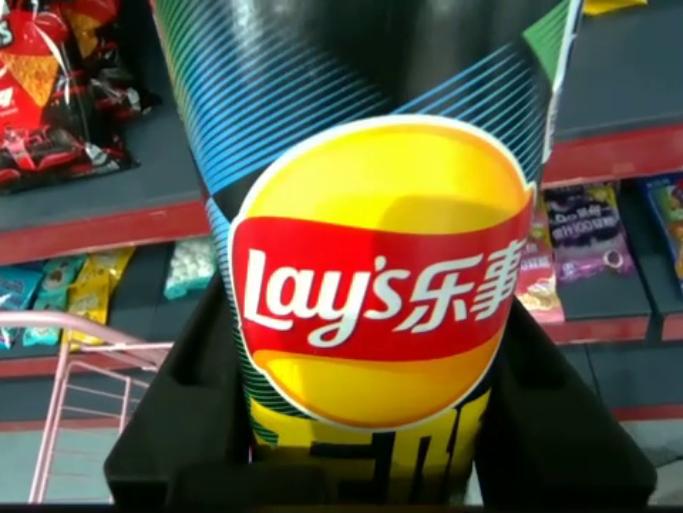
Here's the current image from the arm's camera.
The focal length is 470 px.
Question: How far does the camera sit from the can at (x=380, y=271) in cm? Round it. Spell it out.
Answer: Five centimetres.

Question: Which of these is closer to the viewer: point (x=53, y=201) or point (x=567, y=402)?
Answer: Point (x=567, y=402).

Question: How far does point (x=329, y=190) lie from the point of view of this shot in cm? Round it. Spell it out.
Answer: Five centimetres.

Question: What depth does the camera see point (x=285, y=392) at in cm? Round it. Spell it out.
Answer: Six centimetres.

